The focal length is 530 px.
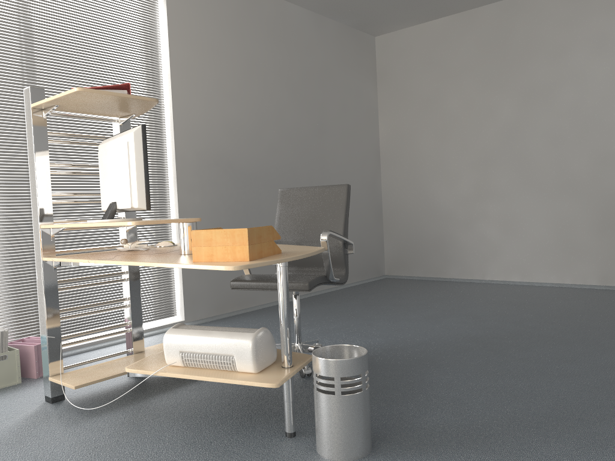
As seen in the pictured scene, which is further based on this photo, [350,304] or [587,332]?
[350,304]

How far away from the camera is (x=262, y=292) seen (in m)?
5.01

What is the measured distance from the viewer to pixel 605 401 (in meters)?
2.34

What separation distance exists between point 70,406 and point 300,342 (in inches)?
48.8

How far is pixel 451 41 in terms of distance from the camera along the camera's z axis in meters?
5.96

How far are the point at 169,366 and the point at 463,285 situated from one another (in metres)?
4.20

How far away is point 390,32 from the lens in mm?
6426

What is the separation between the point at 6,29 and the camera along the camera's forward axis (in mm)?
3370

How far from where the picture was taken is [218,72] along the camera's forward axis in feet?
15.2

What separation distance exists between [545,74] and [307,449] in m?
4.77

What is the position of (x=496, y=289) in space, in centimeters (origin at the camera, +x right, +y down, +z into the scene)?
(191, 60, 539)

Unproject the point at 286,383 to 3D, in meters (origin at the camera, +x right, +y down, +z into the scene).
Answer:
(-0.08, 0.61, 2.10)

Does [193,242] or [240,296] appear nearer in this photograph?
[193,242]

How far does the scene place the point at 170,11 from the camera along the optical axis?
13.9 ft

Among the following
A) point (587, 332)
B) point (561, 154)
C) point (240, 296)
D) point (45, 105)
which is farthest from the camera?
point (561, 154)

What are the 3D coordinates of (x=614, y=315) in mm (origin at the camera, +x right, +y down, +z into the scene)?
(2294, 636, 3984)

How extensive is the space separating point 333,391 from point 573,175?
4.21m

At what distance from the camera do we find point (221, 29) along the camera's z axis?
15.3 ft

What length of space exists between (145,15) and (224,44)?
752 mm

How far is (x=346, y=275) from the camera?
10.4 ft

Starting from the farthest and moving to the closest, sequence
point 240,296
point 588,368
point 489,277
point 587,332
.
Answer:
point 489,277, point 240,296, point 587,332, point 588,368

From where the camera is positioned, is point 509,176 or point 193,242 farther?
point 509,176

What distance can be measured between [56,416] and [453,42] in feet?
17.6
